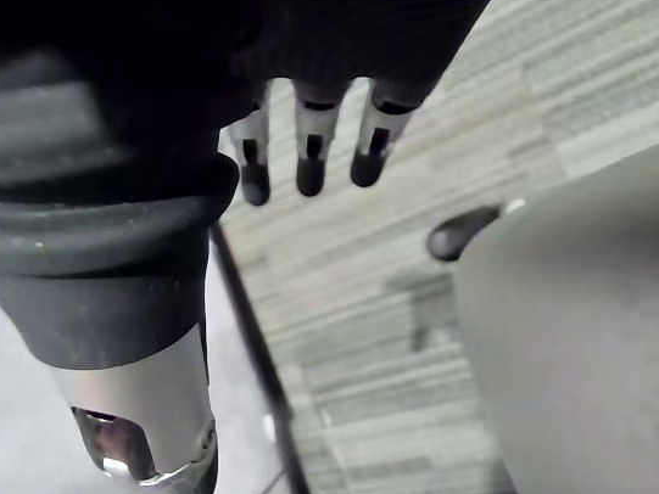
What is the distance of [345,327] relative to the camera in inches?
24.21

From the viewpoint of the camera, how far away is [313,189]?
7.80 inches

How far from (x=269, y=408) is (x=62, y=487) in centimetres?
34.5

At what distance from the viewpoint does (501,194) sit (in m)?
0.520

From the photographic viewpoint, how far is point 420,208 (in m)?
0.560

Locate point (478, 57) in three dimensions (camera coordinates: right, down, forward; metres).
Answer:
(0.210, -0.270, 0.527)

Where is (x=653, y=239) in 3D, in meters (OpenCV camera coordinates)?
(0.114, -0.003, 0.132)

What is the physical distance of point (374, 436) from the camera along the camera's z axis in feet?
1.985

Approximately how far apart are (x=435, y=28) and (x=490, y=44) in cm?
55.4

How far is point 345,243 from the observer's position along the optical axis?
0.608 meters

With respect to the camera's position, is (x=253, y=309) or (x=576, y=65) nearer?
(x=576, y=65)

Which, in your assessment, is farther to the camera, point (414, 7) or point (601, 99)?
point (601, 99)

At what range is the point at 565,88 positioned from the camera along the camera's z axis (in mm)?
491

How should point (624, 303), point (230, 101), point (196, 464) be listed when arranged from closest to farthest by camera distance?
1. point (230, 101)
2. point (196, 464)
3. point (624, 303)

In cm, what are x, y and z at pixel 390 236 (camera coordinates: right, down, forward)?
(9.5, -1.7, 58.0)

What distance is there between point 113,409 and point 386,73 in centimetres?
8.6

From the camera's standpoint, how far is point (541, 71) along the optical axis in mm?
501

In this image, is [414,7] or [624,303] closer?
[414,7]

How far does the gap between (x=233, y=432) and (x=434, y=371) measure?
1.048ft

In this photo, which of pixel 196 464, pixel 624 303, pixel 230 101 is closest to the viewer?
pixel 230 101

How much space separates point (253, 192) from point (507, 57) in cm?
49.4

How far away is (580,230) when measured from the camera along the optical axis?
6.04 inches

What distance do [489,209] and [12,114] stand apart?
0.554 meters
